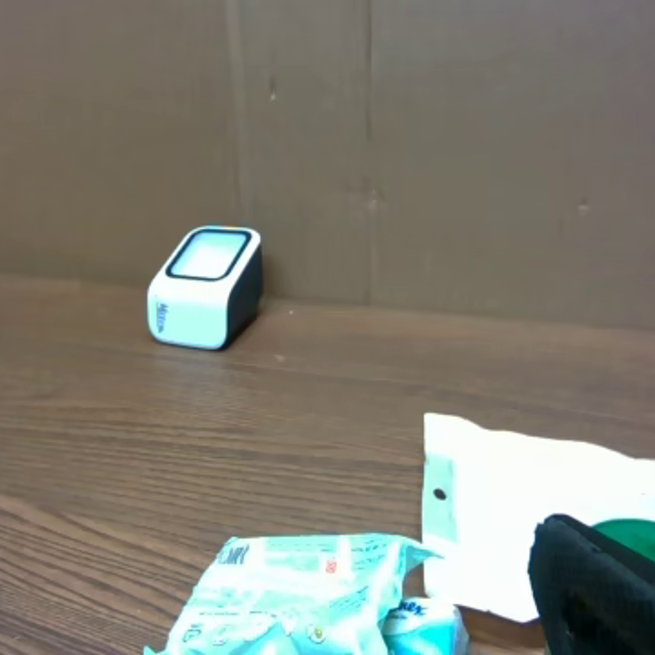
How far apart sideways are the gripper tips and the teal packet at (x=295, y=594), and in what direction, in centimetres? Count right as positive.
1.9
Tell me the along-axis distance from the gripper's tips to the teal packet at (x=295, y=594). Measure in centimetres.
11.6
